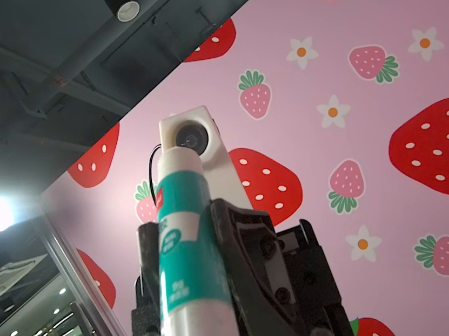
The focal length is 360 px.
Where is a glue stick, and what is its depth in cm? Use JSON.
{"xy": [198, 317], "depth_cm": 9.7}
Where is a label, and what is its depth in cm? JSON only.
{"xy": [194, 279], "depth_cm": 10.4}
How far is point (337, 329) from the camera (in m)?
0.16
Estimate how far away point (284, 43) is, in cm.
72.3
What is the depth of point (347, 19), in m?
0.71
